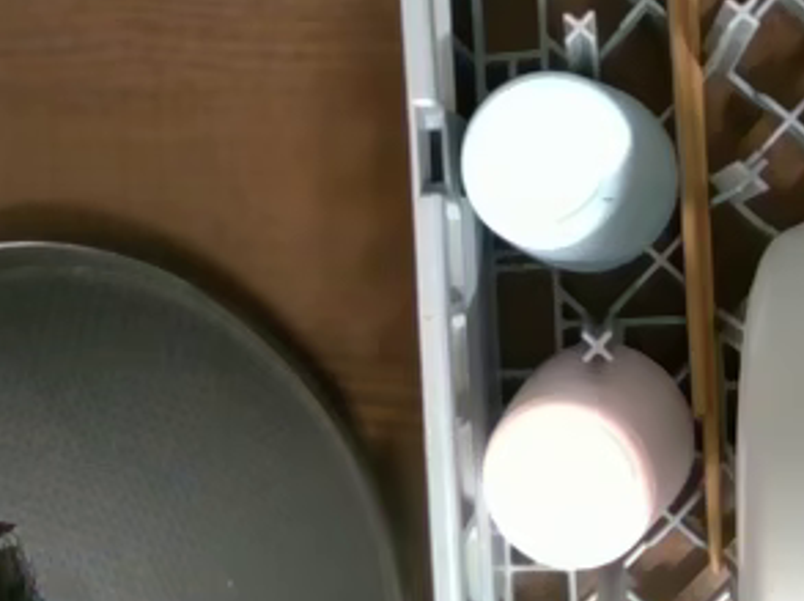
1. Pushing it away from the image centre, which direction does the cup go: right or left?
A: left
B: right
B
2. Which way should I slide the crop box to centre the cup, right or left?
A: left
B: right
B
